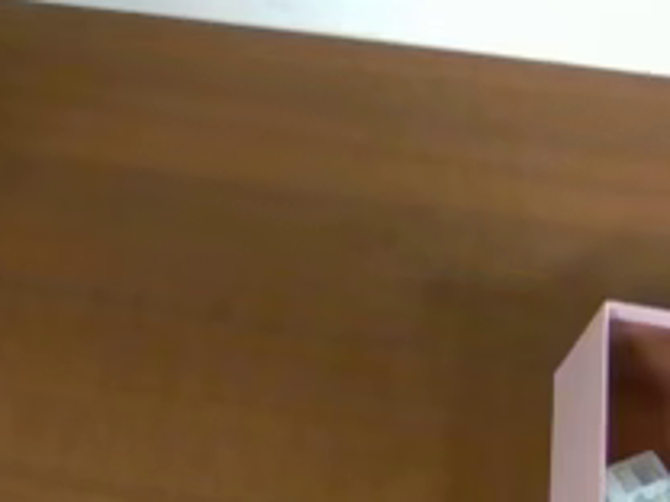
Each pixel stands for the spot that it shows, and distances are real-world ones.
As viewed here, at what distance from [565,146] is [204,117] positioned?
25.9 cm

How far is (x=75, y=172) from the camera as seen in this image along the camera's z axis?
727 mm

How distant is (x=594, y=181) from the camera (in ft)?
2.538

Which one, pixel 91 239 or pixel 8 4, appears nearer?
pixel 91 239

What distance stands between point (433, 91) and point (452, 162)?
0.066 meters

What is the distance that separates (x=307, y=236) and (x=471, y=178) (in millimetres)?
128

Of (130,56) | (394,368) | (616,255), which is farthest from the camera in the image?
(130,56)

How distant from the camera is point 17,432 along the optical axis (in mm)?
617

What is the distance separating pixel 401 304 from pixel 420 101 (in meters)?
0.175

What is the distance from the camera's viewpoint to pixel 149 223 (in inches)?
28.02

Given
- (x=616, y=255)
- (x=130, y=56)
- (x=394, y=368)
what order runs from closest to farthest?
(x=394, y=368), (x=616, y=255), (x=130, y=56)

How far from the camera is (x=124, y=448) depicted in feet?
2.036

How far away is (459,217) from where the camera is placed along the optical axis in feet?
2.438

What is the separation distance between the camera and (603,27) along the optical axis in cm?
80.1

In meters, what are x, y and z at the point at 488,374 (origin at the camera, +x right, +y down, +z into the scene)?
(0.091, 0.077, 0.680)

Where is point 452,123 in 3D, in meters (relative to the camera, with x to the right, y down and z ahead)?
(0.081, -0.093, 0.788)

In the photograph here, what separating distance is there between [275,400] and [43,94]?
0.979 ft

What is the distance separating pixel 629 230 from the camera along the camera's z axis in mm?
754

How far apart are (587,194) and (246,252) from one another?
242mm

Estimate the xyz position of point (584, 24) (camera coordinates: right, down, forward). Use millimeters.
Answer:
(176, -165, 799)

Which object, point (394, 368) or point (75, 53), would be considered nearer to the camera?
point (394, 368)

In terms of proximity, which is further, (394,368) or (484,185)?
(484,185)

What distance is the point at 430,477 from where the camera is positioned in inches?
25.09
